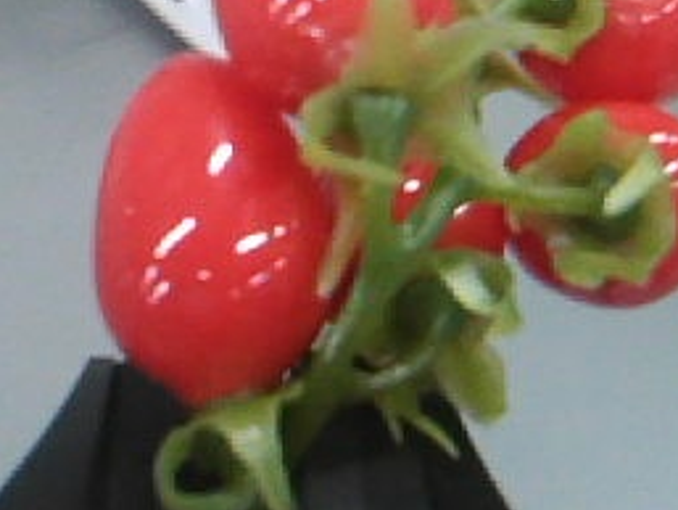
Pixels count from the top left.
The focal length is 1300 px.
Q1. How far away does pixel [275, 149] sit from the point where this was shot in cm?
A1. 10.9 cm

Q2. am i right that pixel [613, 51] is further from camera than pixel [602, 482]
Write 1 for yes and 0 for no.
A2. 0

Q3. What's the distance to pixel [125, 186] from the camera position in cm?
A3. 11.2 cm

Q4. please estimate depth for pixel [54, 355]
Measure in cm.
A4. 152.7 cm

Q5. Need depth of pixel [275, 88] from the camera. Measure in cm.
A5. 10.6 cm

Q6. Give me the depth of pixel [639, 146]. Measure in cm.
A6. 11.9 cm

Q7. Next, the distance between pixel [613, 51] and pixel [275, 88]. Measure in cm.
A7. 3.3 cm

